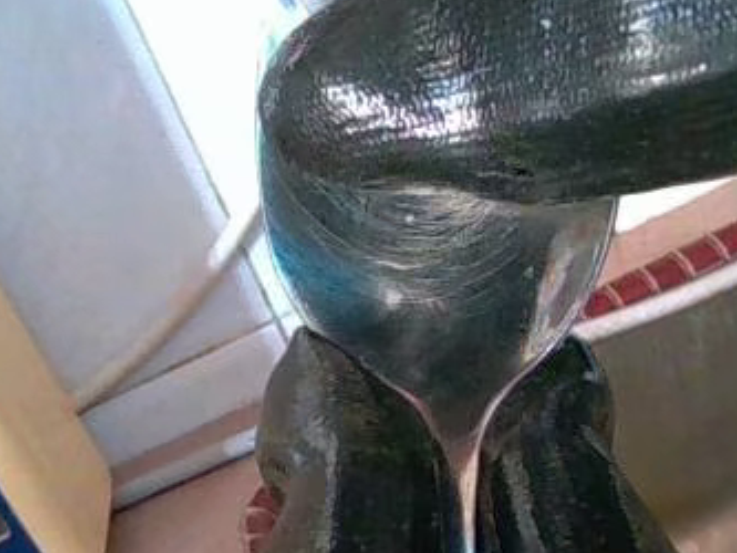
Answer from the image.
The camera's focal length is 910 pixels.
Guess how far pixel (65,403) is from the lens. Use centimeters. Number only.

37.2

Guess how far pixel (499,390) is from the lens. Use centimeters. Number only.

8.1

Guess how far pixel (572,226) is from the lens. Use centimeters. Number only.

7.8

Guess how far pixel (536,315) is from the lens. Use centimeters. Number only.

8.1

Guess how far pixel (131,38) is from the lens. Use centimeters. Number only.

44.4

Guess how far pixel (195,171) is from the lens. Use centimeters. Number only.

45.9

